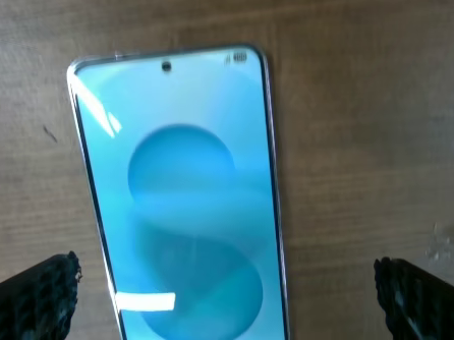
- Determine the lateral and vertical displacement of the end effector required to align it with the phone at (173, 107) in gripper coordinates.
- 2.2 cm left, 3.5 cm up
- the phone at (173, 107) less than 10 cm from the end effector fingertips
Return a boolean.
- true
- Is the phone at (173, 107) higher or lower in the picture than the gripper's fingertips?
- higher
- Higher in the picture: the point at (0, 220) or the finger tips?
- the point at (0, 220)
